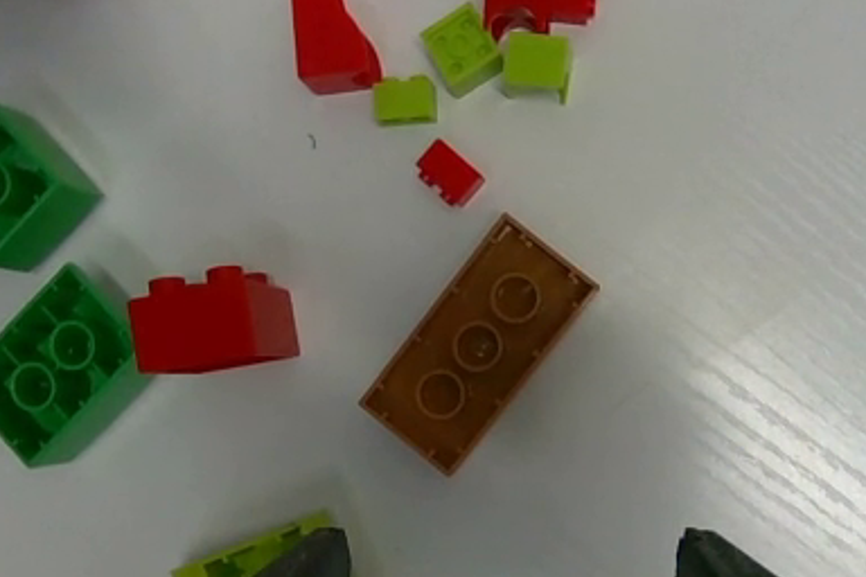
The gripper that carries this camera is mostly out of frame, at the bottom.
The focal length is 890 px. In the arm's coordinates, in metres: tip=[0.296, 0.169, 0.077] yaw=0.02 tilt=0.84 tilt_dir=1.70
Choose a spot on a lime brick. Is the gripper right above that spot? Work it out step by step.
Lime brick: at (467, 59)
Where the gripper would land: (557, 490)
Offset right in the picture ≈ -0.022 m
Offset up in the picture ≈ 0.113 m
Picture right, in the arm's axes = (cos(yaw), sin(yaw)) = (cos(0.02), sin(0.02)) = (1.000, 0.020)
Picture up, in the arm's axes = (-sin(yaw), cos(yaw)) = (-0.020, 1.000)
Move = offset right * picture right + offset up * picture up = -0.022 * (1.000, 0.020) + 0.113 * (-0.020, 1.000) = (-0.024, 0.113) m
New position = tip + move = (0.296, 0.169) + (-0.024, 0.113) = (0.272, 0.282) m
Distance to move = sqrt((-0.024)^2 + 0.113^2) = 0.116 m
Lined up (within 0.02 m)? 0.116 >= 0.02, so no
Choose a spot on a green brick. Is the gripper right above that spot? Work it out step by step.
Green brick: at (1, 183)
Where the gripper would land: (557, 490)
Offset right in the picture ≈ -0.151 m
Offset up in the picture ≈ 0.086 m
Picture right, in the arm's axes = (cos(yaw), sin(yaw)) = (cos(0.02), sin(0.02)) = (1.000, 0.020)
Picture up, in the arm's axes = (-sin(yaw), cos(yaw)) = (-0.020, 1.000)
Move = offset right * picture right + offset up * picture up = -0.151 * (1.000, 0.020) + 0.086 * (-0.020, 1.000) = (-0.153, 0.083) m
New position = tip + move = (0.296, 0.169) + (-0.153, 0.083) = (0.143, 0.252) m
Distance to move = sqrt((-0.153)^2 + 0.083^2) = 0.174 m
Lined up (within 0.02 m)? 0.174 >= 0.02, so no
